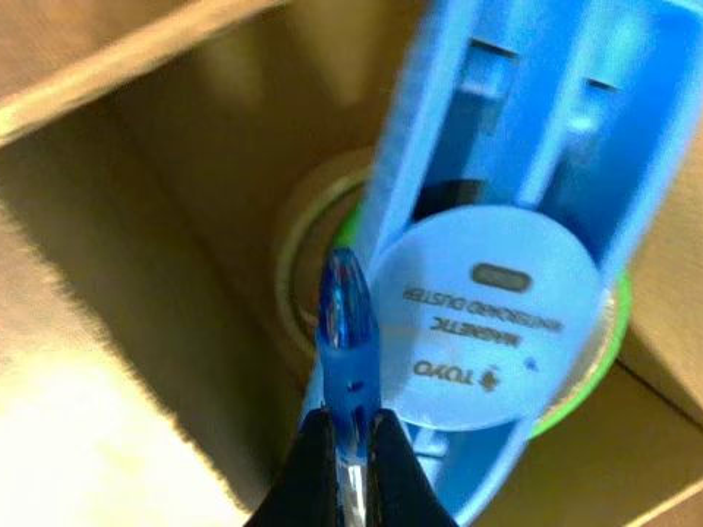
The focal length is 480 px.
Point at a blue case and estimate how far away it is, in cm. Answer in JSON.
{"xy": [555, 88], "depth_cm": 9.1}
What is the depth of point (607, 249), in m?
0.102
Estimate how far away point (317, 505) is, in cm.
6.4
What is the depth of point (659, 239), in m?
0.142
